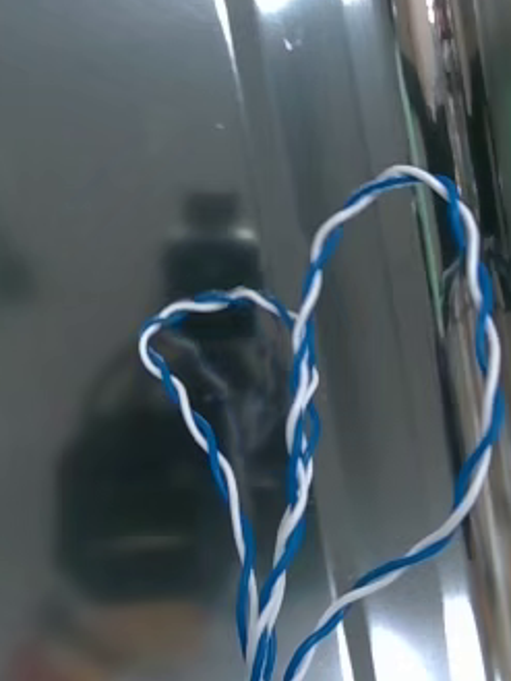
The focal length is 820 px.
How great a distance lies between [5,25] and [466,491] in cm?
12.2

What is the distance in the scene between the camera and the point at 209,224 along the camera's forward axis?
0.154 metres

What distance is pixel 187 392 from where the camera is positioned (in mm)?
157

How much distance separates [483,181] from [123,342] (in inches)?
2.86

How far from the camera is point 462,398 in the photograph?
6.24 inches

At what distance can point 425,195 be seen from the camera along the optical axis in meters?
0.155

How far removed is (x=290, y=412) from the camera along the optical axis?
158mm

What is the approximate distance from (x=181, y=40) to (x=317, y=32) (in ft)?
0.081

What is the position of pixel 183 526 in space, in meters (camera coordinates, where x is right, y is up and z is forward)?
(-0.014, -0.037, 0.159)

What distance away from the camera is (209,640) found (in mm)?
161

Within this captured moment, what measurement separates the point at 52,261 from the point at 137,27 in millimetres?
45

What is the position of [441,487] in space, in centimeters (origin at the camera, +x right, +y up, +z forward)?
(3.7, -2.9, 16.1)

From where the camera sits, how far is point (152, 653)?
161mm

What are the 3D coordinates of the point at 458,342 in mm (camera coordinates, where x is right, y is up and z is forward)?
(39, -1, 157)

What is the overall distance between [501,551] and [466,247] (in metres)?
0.061

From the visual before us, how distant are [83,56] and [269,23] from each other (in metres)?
0.034

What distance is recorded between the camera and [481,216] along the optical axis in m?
0.151

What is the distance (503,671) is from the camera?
0.538 feet
